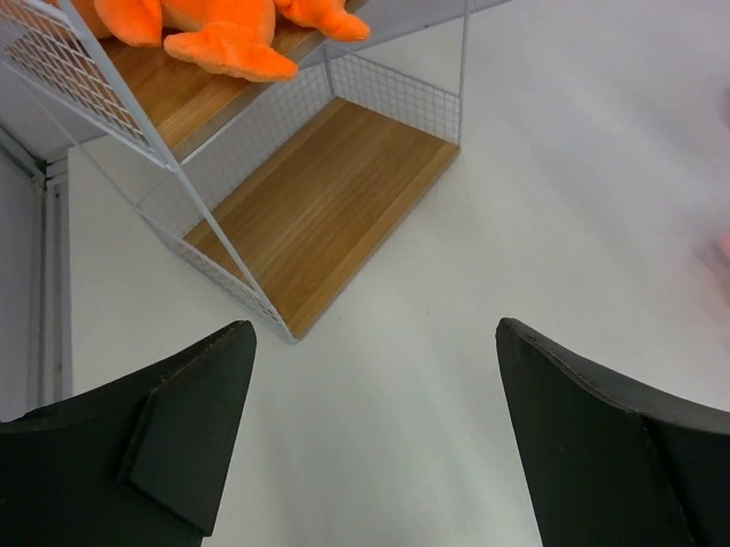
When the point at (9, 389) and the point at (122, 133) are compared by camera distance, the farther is the point at (9, 389).
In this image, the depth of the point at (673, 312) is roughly 0.405 m.
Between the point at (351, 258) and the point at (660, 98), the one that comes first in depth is the point at (351, 258).
